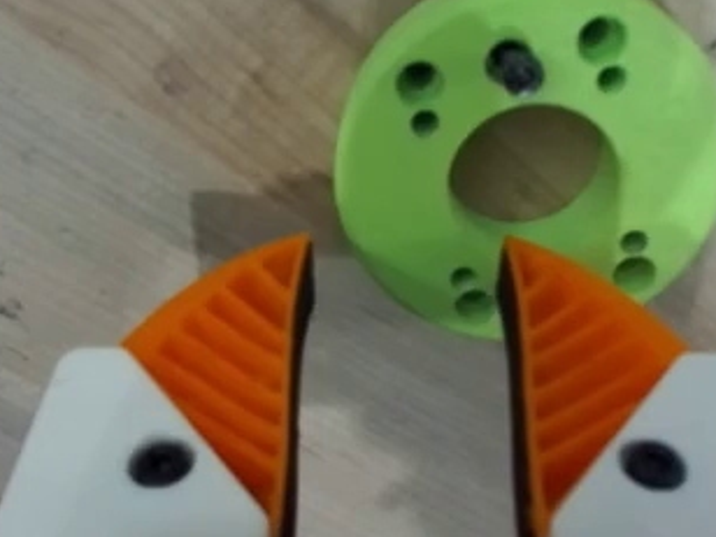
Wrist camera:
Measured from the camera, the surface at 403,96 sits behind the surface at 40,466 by 59 mm.
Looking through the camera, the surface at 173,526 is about 120 mm away.
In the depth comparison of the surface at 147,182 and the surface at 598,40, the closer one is the surface at 598,40.
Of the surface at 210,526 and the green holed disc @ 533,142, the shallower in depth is the surface at 210,526.
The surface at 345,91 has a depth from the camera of 201 mm.
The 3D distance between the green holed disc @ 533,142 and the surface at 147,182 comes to 96 mm.
